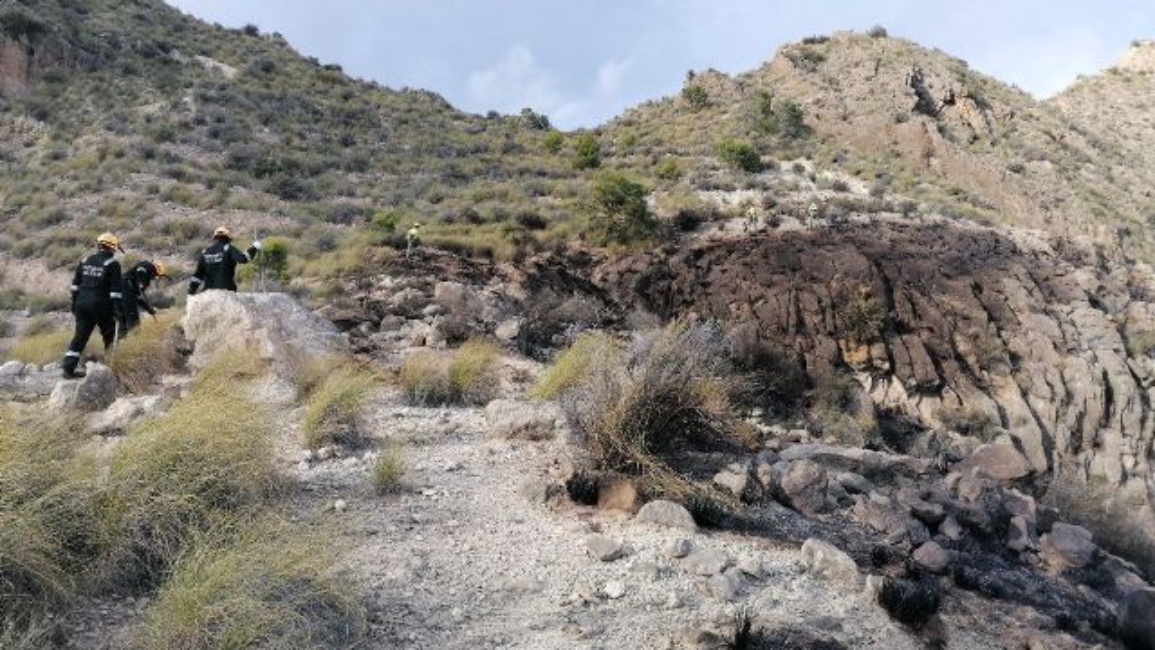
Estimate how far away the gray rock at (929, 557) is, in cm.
704.3
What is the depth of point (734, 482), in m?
7.297
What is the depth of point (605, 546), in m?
5.906
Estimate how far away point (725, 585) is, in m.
5.602
